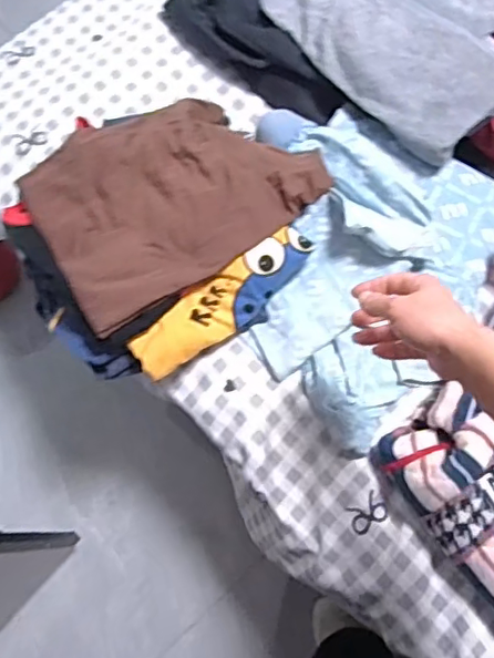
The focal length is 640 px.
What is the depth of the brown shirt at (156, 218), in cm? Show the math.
Opposite edges: (70, 293), (317, 154)
True size ≈ 32.8 cm
Apparent size = √((317 - 70)² + (293 - 154)²) = 283 px
Distance from the camera = focal length × true size / apparent size = 640 × 32.8 / 283 = 74.2 cm
